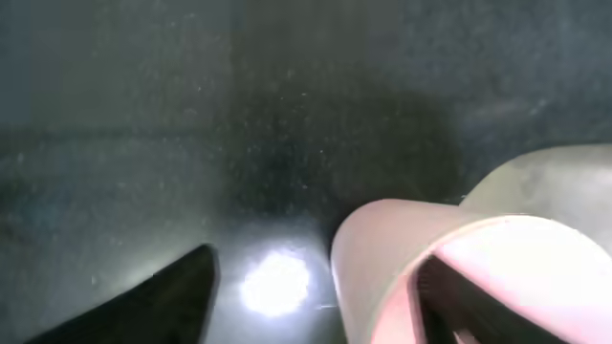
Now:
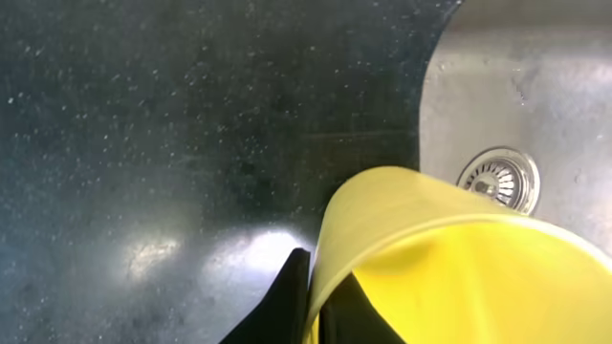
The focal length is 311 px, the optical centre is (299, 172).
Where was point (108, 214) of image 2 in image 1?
out of view
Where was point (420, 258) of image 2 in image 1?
out of view
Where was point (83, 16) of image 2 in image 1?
[159, 211]
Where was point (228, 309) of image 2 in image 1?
out of view
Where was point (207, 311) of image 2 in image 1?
out of view
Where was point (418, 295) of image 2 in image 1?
out of view
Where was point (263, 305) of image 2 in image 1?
on the gripper
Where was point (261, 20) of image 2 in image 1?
[301, 208]
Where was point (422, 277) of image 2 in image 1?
out of view
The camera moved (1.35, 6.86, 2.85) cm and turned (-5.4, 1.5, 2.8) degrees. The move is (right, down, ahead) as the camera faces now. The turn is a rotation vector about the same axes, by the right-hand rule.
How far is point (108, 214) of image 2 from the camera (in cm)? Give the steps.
Same point in image 1: out of view, so can't triangulate
Depth by eye: about 13.1 cm
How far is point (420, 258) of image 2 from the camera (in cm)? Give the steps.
Same point in image 1: out of view, so can't triangulate
Depth by eye: about 12.9 cm
